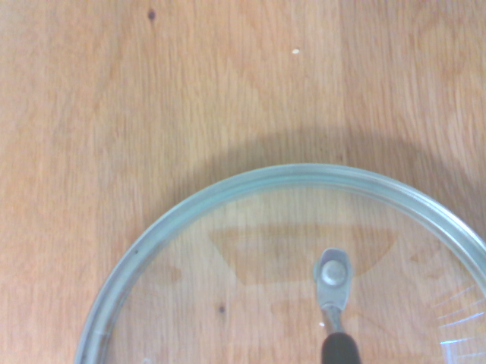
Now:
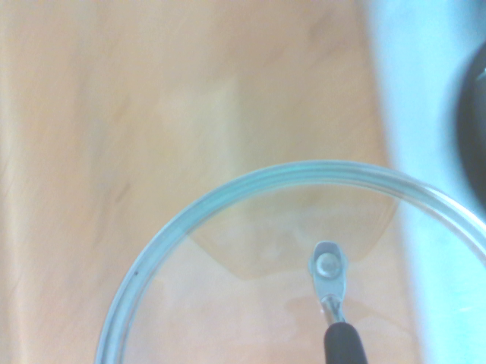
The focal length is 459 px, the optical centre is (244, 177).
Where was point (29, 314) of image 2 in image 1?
out of view
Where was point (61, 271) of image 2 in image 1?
[49, 115]
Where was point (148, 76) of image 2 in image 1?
out of view
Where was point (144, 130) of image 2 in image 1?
out of view
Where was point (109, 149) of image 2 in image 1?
out of view
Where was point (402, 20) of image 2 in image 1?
out of view
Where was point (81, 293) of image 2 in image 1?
[77, 154]
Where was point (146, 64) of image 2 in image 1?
out of view
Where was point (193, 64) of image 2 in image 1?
out of view
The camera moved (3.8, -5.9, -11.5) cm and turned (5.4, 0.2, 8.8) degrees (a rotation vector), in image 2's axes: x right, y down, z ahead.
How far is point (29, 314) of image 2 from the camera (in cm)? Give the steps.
Same point in image 1: out of view, so can't triangulate
Depth by eye ≈ 31.7 cm
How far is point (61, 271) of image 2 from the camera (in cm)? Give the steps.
Same point in image 1: (49, 115)
Lens distortion: small
Corrected for the turn = (49, 115) rotated by (-5.4, -0.2, -8.8) degrees = (44, 189)
Disparity in y = 189 - 271 = -82 px
Pixels from centre = 189 - 177 = 12 px
Depth = (focal length × move down - pixels from centre × move ahead) / disparity = (459 × (-5.9) - 12 × (-11.5)) / (-82) = (-2708.1 - (-138)) / (-82) = -2570.1 / (-82) = 31.3 cm
